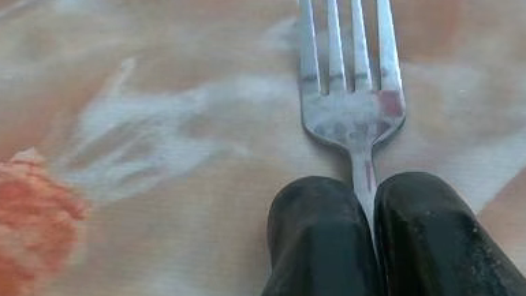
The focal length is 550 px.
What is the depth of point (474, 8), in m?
0.153
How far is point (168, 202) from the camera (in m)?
0.121
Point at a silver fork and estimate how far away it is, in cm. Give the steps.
Location: (353, 115)
Edges: (301, 97), (400, 87)
Span in the image = sqrt((400 - 301)^2 + (97 - 87)^2) = 100 px
Actual span: about 2.5 cm
Distance from the camera = focal length * actual span / span in the image = 550 * 2.5 / 100 = 13.8 cm
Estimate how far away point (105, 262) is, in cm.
11.3
